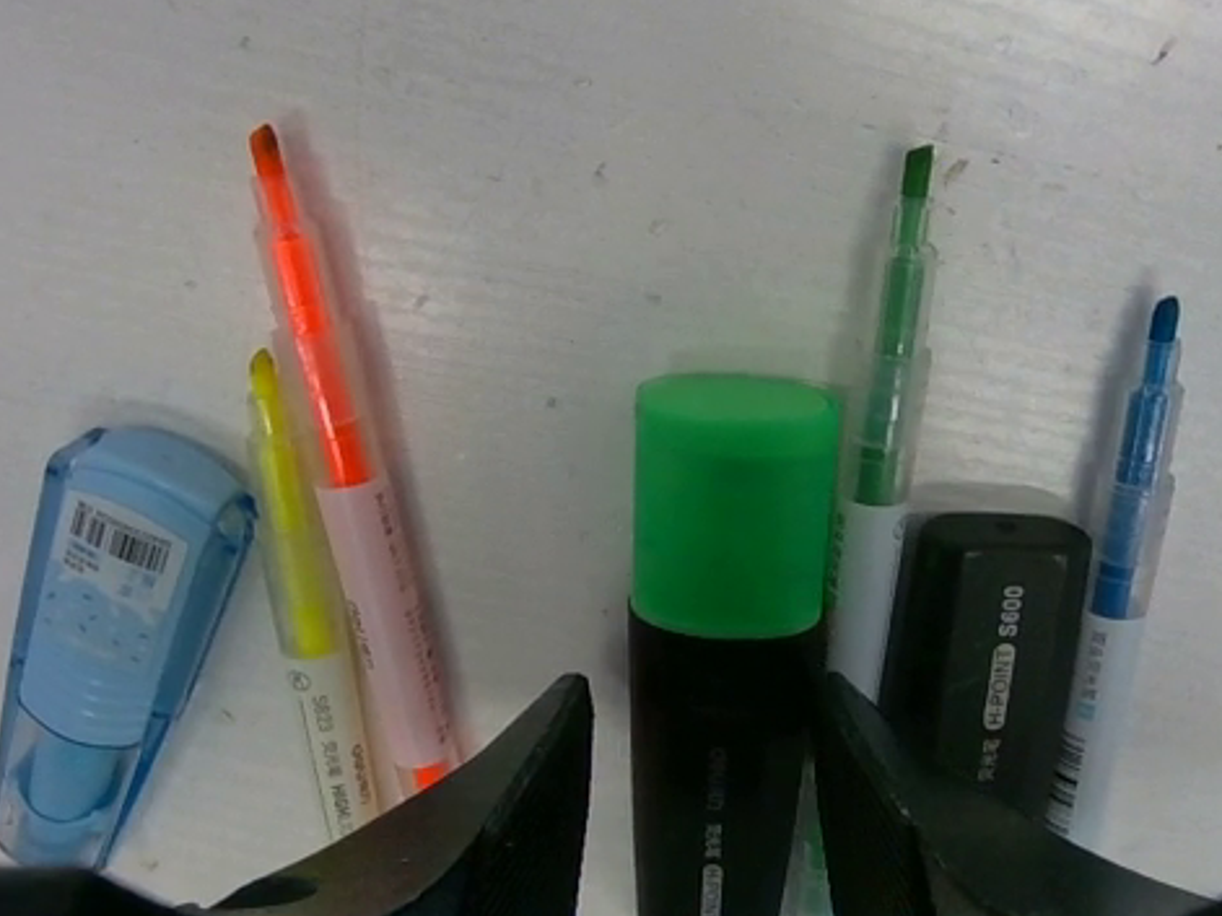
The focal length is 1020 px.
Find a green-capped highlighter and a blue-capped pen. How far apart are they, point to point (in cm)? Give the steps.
Green-capped highlighter: at (735, 450), depth ≈ 12.8 cm
Blue-capped pen: at (1135, 507), depth ≈ 14.0 cm
Difference across the image ≈ 5.6 cm
Depth difference = 14.0 − 12.8 = 1.2 cm
Straight-line distance = √(difference across the image² + depth difference²) = √(5.6² + 1.2²) = 5.7 cm
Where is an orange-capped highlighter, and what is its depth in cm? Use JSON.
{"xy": [361, 515], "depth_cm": 14.2}
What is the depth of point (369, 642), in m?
0.152
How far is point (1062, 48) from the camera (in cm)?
11.9
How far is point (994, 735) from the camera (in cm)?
14.9
